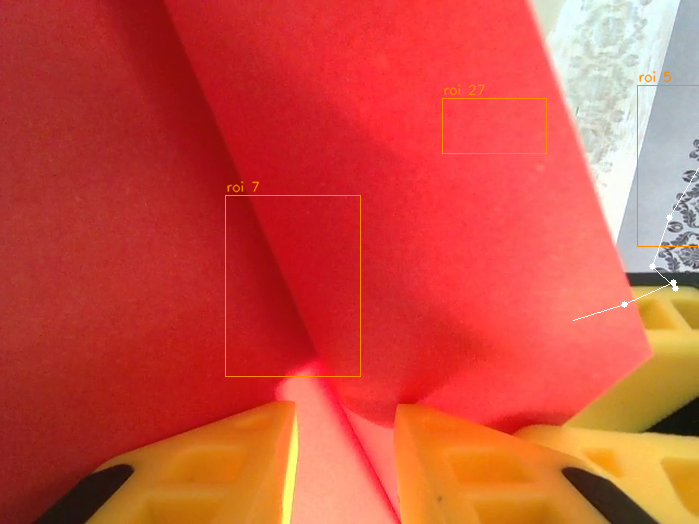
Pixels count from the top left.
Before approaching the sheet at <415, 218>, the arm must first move 0.011 m to the right and 0.048 m up.
